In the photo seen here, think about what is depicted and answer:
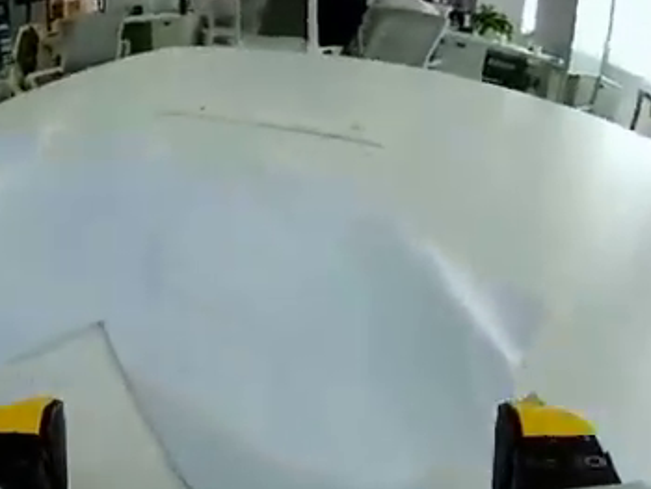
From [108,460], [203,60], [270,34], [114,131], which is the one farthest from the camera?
[270,34]

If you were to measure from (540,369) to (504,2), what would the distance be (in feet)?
18.90

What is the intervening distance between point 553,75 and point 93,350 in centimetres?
399.1

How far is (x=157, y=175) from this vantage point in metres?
0.31

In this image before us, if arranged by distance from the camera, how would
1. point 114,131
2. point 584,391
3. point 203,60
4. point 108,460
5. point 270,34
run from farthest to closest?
point 270,34, point 203,60, point 114,131, point 584,391, point 108,460

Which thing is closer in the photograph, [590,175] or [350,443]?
[350,443]

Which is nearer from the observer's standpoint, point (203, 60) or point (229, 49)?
point (203, 60)

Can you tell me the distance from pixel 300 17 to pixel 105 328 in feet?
6.24

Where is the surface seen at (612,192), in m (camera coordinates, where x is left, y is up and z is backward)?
(-0.356, 0.059, -0.383)

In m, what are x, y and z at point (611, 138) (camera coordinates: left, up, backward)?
(-0.596, 0.207, -0.627)

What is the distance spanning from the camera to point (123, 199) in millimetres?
272

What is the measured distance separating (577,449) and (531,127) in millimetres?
610

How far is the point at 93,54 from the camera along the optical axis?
1.87 m

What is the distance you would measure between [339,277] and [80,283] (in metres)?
0.15

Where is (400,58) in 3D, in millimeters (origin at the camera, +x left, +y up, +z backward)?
(-235, 545, -1054)

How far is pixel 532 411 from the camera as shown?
0.289ft

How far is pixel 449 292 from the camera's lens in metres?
0.22

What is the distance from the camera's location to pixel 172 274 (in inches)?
8.31

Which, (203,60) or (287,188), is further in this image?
(203,60)

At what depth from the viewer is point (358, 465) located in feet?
0.43

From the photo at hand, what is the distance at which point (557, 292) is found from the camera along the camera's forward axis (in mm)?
226

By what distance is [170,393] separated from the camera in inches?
5.86

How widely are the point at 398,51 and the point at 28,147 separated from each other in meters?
1.03
